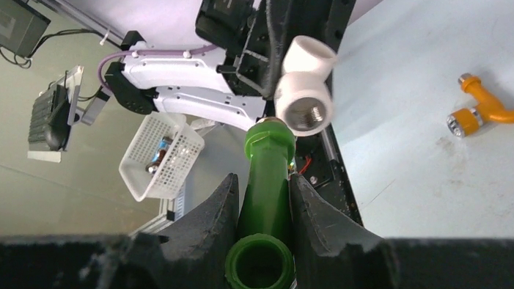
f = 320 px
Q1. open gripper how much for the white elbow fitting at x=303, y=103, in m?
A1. 0.032 meters

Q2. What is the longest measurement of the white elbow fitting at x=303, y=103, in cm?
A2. 7.1 centimeters

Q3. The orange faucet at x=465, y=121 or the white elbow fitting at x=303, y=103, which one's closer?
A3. the white elbow fitting

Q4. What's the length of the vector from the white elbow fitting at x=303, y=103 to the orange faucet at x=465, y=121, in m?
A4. 0.344 meters

